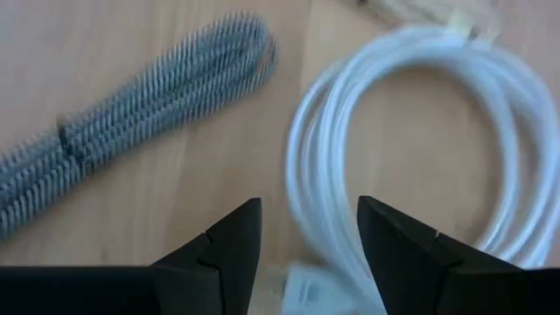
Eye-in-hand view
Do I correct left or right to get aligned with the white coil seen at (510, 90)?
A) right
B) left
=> A) right
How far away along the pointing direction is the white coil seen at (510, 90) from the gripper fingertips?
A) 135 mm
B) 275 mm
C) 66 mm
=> C) 66 mm
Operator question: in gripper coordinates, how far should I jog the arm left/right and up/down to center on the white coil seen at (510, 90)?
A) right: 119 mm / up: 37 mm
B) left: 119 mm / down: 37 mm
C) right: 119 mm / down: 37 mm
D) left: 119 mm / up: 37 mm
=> A) right: 119 mm / up: 37 mm
